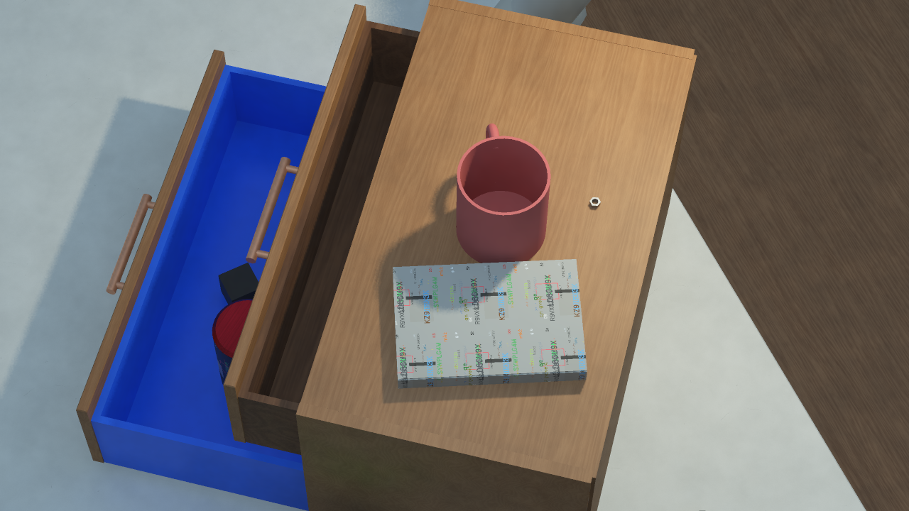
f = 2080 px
- Which is farther from the spot the photo was taken from, the cube @ column 238, row 283 or the book @ column 488, row 323?
- The cube.
- the depth at the point at column 417, row 414, in metres?
- 1.97 m.
- Let me check the distance from the cube @ column 238, row 283 to the mug @ column 502, row 189. Use metres.
- 0.38 m.
